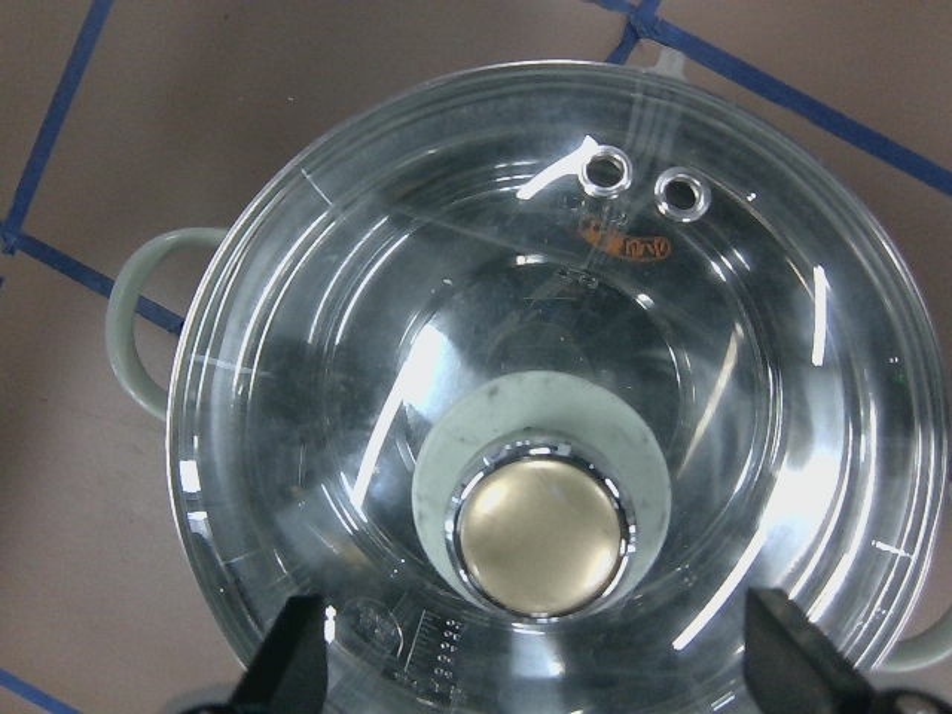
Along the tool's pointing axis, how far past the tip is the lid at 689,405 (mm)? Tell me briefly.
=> 125 mm in the pointing direction.
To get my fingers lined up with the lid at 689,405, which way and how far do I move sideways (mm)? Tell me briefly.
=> I'd say 74 mm right.
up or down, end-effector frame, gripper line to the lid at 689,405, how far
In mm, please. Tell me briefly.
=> Target offset 28 mm up.
